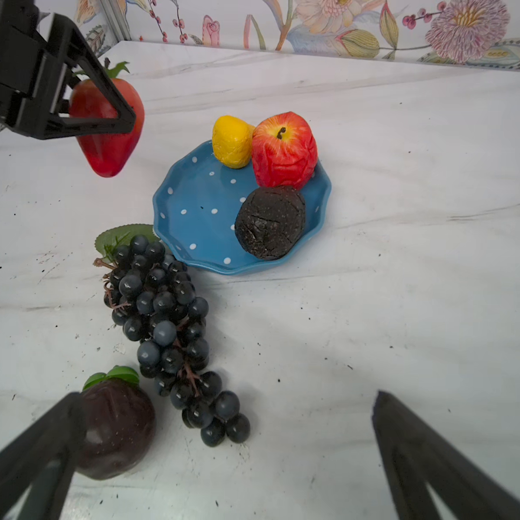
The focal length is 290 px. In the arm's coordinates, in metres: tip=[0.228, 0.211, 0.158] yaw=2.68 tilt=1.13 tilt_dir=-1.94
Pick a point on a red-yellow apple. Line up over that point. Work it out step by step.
Red-yellow apple: pixel (285, 156)
Where the gripper would land: (268, 458)
Gap right in the picture ≈ 0.039 m
Gap up in the picture ≈ 0.217 m
Picture right, in the arm's axes = (cos(yaw), sin(yaw)) = (cos(2.68), sin(2.68)) = (-0.895, 0.445)
Picture up, in the arm's axes = (-sin(yaw), cos(yaw)) = (-0.445, -0.895)
Move = gap right × picture right + gap up × picture up = 0.039 × (-0.895, 0.445) + 0.217 × (-0.445, -0.895) = (-0.131, -0.177) m
Target = tip + move = (0.228, 0.211) + (-0.131, -0.177) = (0.097, 0.034) m
Length of the move = √((-0.131)² + (-0.177)²) = 0.220 m
Already lined up (within 0.02 m)? 0.220 ≥ 0.02, so no
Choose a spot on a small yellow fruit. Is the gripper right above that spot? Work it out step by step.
Small yellow fruit: pixel (230, 131)
Where the gripper would land: (268, 458)
Gap right in the picture ≈ -0.015 m
Gap up in the picture ≈ 0.276 m
Picture right, in the arm's axes = (cos(yaw), sin(yaw)) = (cos(2.68), sin(2.68)) = (-0.895, 0.445)
Picture up, in the arm's axes = (-sin(yaw), cos(yaw)) = (-0.445, -0.895)
Move = gap right × picture right + gap up × picture up = -0.015 × (-0.895, 0.445) + 0.276 × (-0.445, -0.895) = (-0.109, -0.254) m
Target = tip + move = (0.228, 0.211) + (-0.109, -0.254) = (0.119, -0.043) m
Length of the move = √((-0.109)² + (-0.254)²) = 0.276 m
Lined up (within 0.02 m)? 0.276 ≥ 0.02, so no
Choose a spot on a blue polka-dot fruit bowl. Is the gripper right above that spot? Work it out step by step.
Blue polka-dot fruit bowl: pixel (201, 193)
Where the gripper would land: (268, 458)
Gap right in the picture ≈ -0.060 m
Gap up in the picture ≈ 0.246 m
Picture right, in the arm's axes = (cos(yaw), sin(yaw)) = (cos(2.68), sin(2.68)) = (-0.895, 0.445)
Picture up, in the arm's axes = (-sin(yaw), cos(yaw)) = (-0.445, -0.895)
Move = gap right × picture right + gap up × picture up = -0.060 × (-0.895, 0.445) + 0.246 × (-0.445, -0.895) = (-0.056, -0.247) m
Target = tip + move = (0.228, 0.211) + (-0.056, -0.247) = (0.172, -0.036) m
Length of the move = √((-0.056)² + (-0.247)²) = 0.253 m
Lined up (within 0.02 m)? 0.253 ≥ 0.02, so no
